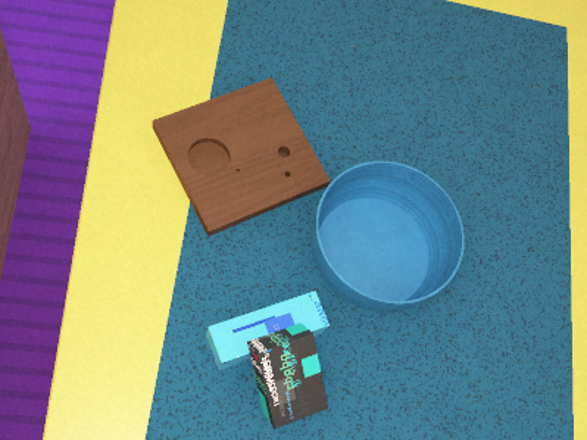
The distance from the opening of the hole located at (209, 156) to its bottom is 0.8 cm.
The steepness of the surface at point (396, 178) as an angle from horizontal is 84 deg.
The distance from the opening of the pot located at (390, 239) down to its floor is 5.5 cm.
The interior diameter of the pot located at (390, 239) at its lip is 13.3 cm.
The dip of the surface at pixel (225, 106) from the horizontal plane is 0 deg.
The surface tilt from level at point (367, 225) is 0 deg.
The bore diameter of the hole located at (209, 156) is 4.1 cm.
